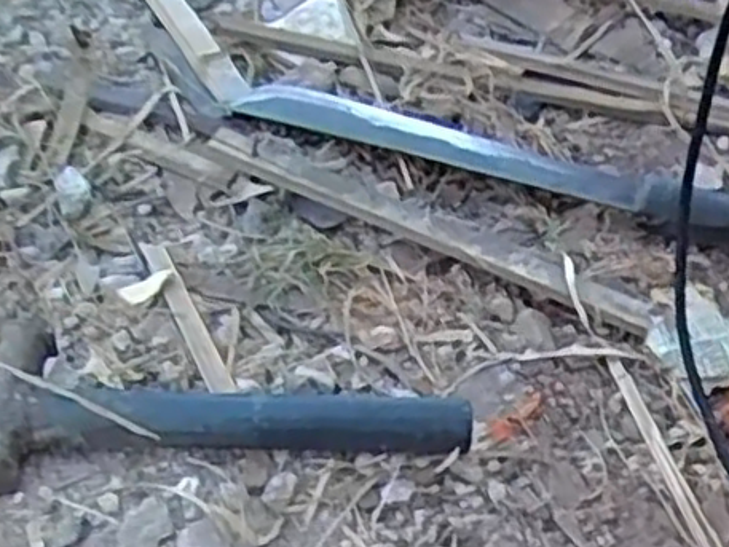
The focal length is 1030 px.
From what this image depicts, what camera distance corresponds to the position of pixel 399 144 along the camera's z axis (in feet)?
2.10

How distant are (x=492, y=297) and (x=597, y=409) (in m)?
0.09

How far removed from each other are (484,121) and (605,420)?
0.24 meters

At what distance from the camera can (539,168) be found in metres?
0.64

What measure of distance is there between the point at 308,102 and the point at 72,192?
174mm

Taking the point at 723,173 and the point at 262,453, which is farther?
the point at 723,173

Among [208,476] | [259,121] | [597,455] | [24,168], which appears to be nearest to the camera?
[208,476]

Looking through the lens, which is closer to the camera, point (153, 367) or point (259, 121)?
point (153, 367)

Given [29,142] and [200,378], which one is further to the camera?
[29,142]

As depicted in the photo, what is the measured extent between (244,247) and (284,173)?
2.06 inches

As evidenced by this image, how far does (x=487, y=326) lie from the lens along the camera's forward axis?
56.2 cm

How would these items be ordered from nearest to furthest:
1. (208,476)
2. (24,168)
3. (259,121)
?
(208,476), (24,168), (259,121)

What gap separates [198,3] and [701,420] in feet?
1.48

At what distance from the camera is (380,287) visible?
0.56 metres

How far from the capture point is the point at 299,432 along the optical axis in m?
0.47

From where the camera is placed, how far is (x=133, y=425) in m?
0.46

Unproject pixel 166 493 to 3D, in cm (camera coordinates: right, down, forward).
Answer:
(-8.7, 9.7, 45.1)

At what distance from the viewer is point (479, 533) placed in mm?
474

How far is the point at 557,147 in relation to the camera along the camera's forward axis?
69.4 cm

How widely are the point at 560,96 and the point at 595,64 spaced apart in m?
0.06

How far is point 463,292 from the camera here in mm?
575

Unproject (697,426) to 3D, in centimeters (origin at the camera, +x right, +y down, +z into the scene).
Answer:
(16.9, 7.8, 52.8)

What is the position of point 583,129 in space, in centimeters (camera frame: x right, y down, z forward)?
(15.1, -9.9, 71.5)
